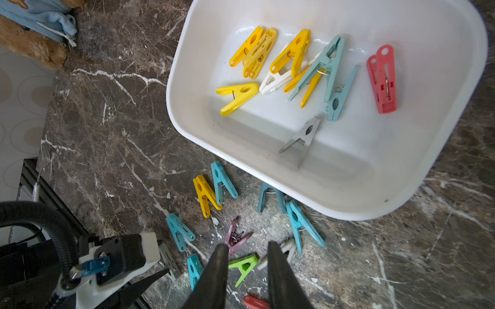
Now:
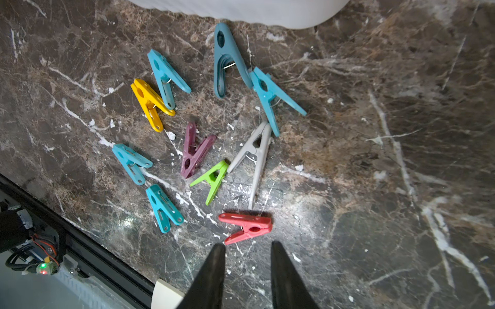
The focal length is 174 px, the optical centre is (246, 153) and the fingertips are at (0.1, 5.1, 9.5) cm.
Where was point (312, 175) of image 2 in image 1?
[324, 289]
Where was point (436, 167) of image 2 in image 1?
out of view
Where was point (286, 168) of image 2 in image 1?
[304, 277]
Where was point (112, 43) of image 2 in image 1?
[183, 140]
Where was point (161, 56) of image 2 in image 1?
[220, 166]
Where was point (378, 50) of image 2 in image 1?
[381, 217]
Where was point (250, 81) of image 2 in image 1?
[285, 209]
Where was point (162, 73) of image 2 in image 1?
[219, 180]
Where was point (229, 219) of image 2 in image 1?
[251, 304]
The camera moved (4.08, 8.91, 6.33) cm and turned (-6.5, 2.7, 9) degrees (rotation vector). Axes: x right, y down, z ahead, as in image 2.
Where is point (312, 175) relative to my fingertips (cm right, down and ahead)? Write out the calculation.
Match in image 1: (324, 289)
Lens distortion: small, but non-square pixels can throw off triangulation
Depth ≈ 15.5 cm
Right of the camera = (x - centre x) × depth / focal length = (312 - 246) × 15.5 / 174 = 5.9 cm
Down from the camera = (y - centre y) × depth / focal length = (175 - 153) × 15.5 / 174 = 2.0 cm
From the fingertips = (right, down, depth) - fingertips = (5.9, 2.0, 15.5) - (0.1, 5.1, 9.5) = (5.8, -3.1, 6.0) cm
Between the fingers? no
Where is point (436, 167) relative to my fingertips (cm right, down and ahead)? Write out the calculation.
Match in image 1: out of view, so can't triangulate
Depth ≈ 12.6 cm
Right of the camera = (x - centre x) × depth / focal length = (436 - 246) × 12.6 / 174 = 13.8 cm
Down from the camera = (y - centre y) × depth / focal length = (167 - 153) × 12.6 / 174 = 1.0 cm
From the fingertips = (right, down, depth) - fingertips = (13.8, 1.0, 12.6) - (0.1, 5.1, 9.5) = (13.7, -4.1, 3.1) cm
Between the fingers? no
